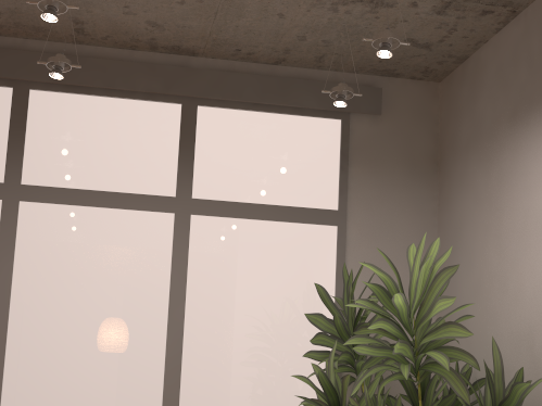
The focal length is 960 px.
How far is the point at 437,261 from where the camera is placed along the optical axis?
4368 millimetres

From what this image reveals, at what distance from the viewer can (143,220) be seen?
5.77m

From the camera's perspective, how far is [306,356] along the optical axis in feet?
18.1

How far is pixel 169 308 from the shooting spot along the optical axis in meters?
5.70

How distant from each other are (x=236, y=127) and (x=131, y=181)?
737mm

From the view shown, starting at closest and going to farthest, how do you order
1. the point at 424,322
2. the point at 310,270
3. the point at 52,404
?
the point at 424,322 < the point at 52,404 < the point at 310,270

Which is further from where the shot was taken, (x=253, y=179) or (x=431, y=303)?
(x=253, y=179)

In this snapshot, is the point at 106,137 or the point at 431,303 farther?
the point at 106,137

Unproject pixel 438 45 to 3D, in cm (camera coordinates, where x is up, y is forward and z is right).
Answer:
(92, 564, 98)

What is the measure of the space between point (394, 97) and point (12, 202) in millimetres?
2491

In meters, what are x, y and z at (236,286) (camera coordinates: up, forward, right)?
(-0.51, 5.80, -0.21)

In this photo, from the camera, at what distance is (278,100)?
19.8ft

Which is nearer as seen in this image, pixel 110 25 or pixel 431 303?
pixel 431 303

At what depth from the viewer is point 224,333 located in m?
5.74

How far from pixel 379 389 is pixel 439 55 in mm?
2428

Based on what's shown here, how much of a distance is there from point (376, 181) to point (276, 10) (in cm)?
140

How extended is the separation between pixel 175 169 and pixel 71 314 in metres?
1.07

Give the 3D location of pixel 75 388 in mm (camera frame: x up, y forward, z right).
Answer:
(-1075, 5521, -1135)

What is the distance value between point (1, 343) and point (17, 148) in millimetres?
1160

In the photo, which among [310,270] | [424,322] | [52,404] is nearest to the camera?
[424,322]

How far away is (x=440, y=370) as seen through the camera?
4200mm

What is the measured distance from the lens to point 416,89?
626cm

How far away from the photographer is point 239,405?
5.67 meters
